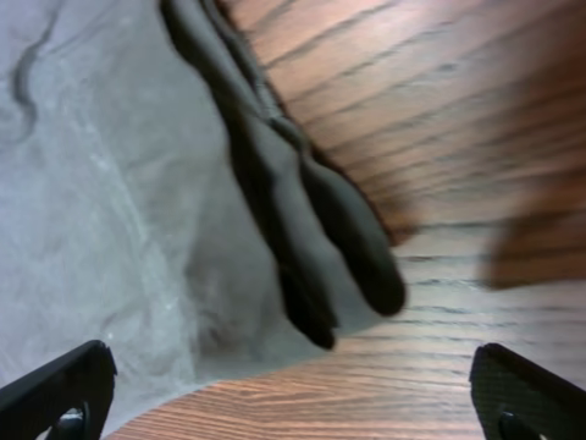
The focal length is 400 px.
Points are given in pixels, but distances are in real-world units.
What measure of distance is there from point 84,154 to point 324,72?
0.096 m

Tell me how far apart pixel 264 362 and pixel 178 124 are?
89mm

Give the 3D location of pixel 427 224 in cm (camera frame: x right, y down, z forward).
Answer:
(3.7, 0.1, 10.8)

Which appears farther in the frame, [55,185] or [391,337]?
[55,185]

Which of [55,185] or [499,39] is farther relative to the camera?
[55,185]

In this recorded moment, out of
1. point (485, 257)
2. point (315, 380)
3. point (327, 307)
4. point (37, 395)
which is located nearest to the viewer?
point (37, 395)

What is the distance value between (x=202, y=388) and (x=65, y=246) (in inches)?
3.62

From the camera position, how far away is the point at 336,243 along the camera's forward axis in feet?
0.388

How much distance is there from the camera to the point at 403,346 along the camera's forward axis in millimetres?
130

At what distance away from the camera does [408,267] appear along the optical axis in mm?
116

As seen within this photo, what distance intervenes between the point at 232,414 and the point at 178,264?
0.092 metres

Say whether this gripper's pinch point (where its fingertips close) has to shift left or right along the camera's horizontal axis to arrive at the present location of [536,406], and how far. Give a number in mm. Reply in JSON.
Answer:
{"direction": "right", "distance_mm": 44}

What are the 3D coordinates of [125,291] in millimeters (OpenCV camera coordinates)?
(-72, 31, 170)

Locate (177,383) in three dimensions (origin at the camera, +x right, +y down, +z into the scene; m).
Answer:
(-0.052, 0.073, 0.178)

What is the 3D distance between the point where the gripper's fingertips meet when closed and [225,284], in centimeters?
5.1

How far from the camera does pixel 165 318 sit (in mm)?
162

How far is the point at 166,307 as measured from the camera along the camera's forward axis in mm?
159

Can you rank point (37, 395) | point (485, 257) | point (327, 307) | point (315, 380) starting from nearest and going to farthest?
point (37, 395), point (485, 257), point (327, 307), point (315, 380)

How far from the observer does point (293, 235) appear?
12.2 centimetres

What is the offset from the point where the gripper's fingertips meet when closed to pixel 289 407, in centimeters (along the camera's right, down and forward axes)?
(-0.1, 4.6, 7.5)

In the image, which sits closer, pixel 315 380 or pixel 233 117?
pixel 233 117

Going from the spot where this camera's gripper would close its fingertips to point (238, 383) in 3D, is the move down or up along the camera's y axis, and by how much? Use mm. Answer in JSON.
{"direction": "down", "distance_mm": 39}

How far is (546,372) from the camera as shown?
7.5 centimetres

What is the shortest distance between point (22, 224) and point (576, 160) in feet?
0.706

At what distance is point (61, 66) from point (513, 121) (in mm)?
138

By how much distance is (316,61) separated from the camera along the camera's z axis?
0.101 metres

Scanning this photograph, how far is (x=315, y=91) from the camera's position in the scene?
0.104 meters
